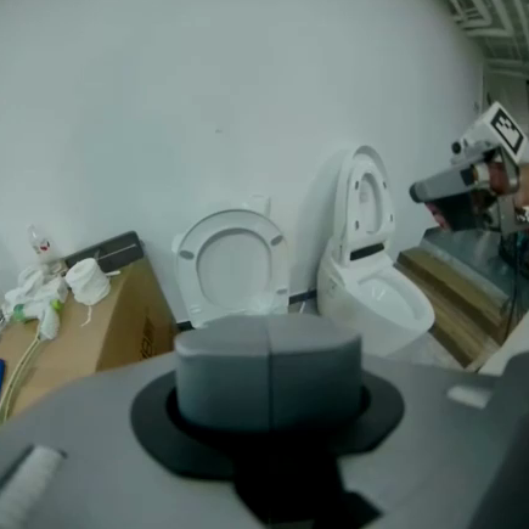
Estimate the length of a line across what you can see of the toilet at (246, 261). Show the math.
True size: about 34.0 cm
Opposite edges: (177, 274), (286, 255)
Apparent size = sqrt((286 - 177)^2 + (274 - 255)^2) = 111 px
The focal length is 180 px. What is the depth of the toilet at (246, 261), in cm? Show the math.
Depth = focal length * true size / apparent size = 180 * 34.0 / 111 = 55.1 cm
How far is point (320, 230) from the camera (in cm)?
99.6
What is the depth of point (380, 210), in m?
0.86
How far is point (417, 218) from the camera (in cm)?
129.6
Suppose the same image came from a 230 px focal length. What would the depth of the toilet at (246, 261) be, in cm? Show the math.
Depth = focal length * true size / apparent size = 230 * 34.0 / 111 = 70.5 cm
